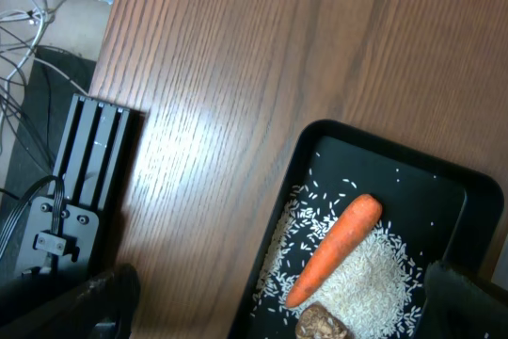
Project the fingertip-to-black tray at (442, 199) vector onto the approach axis: how long is it? No need to be exact. 19 centimeters
Along the approach direction, how far must the gripper still advance to reach the carrot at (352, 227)? No need to be exact. 16 centimeters
Which way is the carrot, left or right of the gripper jaws? right
Can you see if the black tray is left of the fingertips? Return a boolean. false
